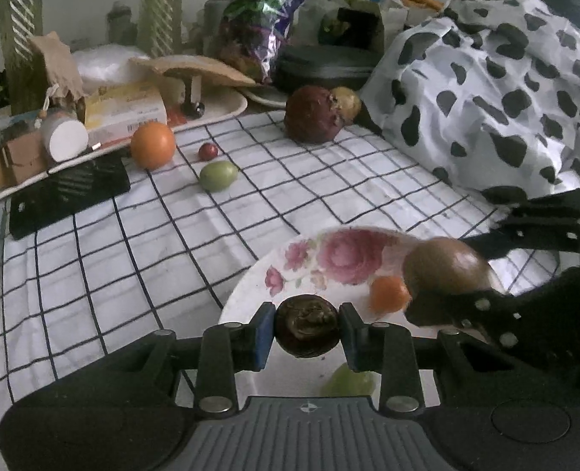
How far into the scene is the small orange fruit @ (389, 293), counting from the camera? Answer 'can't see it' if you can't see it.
about 20.9 centimetres
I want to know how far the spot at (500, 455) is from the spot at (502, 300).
about 10.0 centimetres
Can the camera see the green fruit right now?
yep
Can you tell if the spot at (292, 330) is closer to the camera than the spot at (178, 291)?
yep
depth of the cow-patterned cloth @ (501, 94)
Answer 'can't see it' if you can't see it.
about 44.1 centimetres
